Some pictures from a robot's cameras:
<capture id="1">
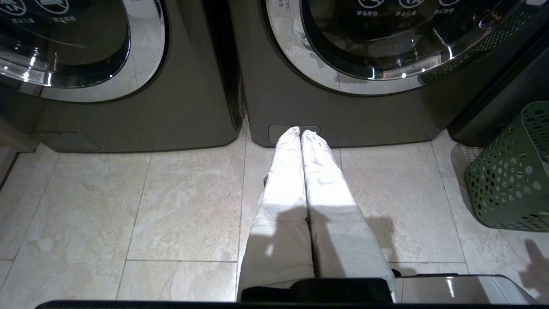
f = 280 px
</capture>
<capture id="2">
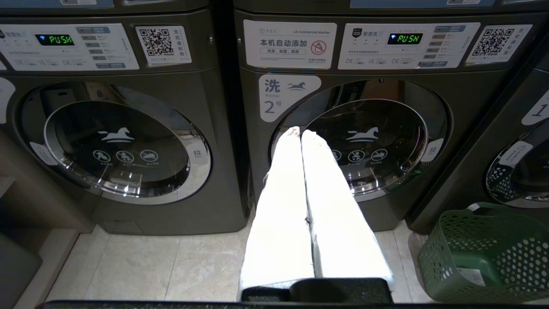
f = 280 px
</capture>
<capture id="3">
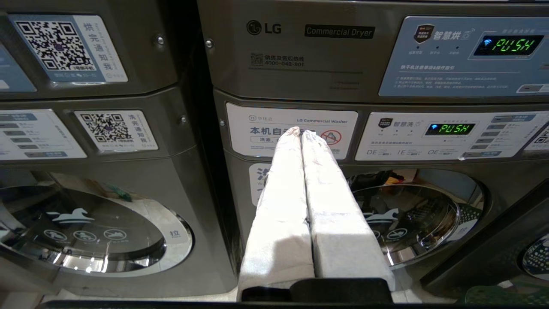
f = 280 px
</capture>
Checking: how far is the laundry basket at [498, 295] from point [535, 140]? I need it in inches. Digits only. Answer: 28.6
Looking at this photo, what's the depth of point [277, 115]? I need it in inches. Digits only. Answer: 16.2
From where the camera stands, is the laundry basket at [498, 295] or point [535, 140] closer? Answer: point [535, 140]
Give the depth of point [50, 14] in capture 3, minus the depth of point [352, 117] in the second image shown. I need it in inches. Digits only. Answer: -18.9
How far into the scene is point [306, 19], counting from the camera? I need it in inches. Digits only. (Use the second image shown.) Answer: 22.0
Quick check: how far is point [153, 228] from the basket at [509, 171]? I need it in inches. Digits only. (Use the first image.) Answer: 39.5
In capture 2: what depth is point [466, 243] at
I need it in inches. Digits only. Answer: 47.3
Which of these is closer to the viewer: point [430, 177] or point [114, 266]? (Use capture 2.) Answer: point [430, 177]
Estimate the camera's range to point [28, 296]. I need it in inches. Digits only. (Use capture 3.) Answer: 43.4
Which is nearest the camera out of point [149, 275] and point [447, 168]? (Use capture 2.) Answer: point [447, 168]
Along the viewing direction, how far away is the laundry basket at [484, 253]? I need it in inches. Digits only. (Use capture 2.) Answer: 47.6
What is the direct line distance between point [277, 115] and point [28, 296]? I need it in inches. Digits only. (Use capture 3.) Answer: 52.4
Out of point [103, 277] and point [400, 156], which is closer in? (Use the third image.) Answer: point [400, 156]
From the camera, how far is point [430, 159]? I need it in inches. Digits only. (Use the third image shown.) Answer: 19.0
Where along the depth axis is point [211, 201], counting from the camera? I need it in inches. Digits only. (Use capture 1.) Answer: 36.2
